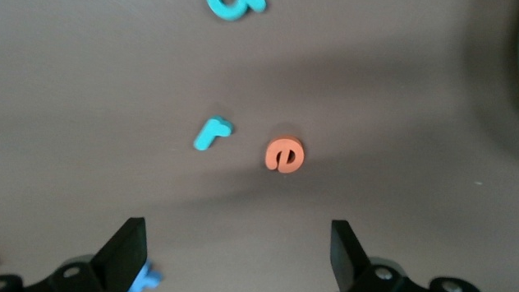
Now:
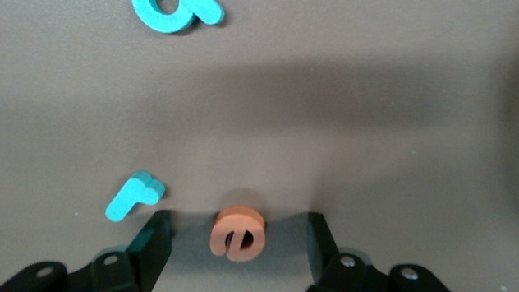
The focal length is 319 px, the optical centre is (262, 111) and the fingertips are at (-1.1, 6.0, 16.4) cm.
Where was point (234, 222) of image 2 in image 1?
[281, 144]
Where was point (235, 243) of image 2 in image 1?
[283, 159]
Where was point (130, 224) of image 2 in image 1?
[210, 152]
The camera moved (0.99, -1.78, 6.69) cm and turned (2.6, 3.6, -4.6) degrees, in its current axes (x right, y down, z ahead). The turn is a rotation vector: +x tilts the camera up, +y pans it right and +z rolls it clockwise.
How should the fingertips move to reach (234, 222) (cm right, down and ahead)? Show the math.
In image 1: (281, 144)
Lens distortion: small
Without the rotation = (281, 144) rotated by (-2.6, -3.6, 4.6) degrees = (258, 159)
Shift in y = 159 - 222 = -63 px
Pixels from centre = 159 - 111 = 48 px
Depth = (focal length * move down - pixels from centre * move ahead) / shift = (319 * (-1.78) - 48 * 6.69) / (-63) = (-567.82 - 321.12) / (-63) = -888.94 / (-63) = 14.1 cm
Right of the camera = (x - centre x) * depth / focal length = (234 - 262) * 14.1 / 319 = -1.2 cm
Down from the camera = (y - centre y) * depth / focal length = (222 - 111) * 14.1 / 319 = 4.9 cm
From the fingertips = (right, down, depth) - fingertips = (-1.2, 4.9, 14.1) - (-1.1, 6.0, 16.4) = (-0.1, -1.1, -2.3) cm
Would closing now pinch that exact spot? maybe
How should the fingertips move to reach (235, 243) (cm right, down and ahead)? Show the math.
In image 1: (283, 159)
Lens distortion: small
Without the rotation = (283, 159) rotated by (-2.6, -3.6, 4.6) degrees = (259, 175)
Shift in y = 175 - 243 = -68 px
Pixels from centre = 175 - 111 = 64 px
Depth = (focal length * move down - pixels from centre * move ahead) / shift = (319 * (-1.78) - 64 * 6.69) / (-68) = (-567.82 - 428.16) / (-68) = -995.98 / (-68) = 14.6 cm
Right of the camera = (x - centre x) * depth / focal length = (235 - 262) * 14.6 / 319 = -1.2 cm
Down from the camera = (y - centre y) * depth / focal length = (243 - 111) * 14.6 / 319 = 6.0 cm
From the fingertips = (right, down, depth) - fingertips = (-1.2, 6.0, 14.6) - (-1.1, 6.0, 16.4) = (-0.1, 0.0, -1.8) cm
Would closing now pinch that exact spot? yes
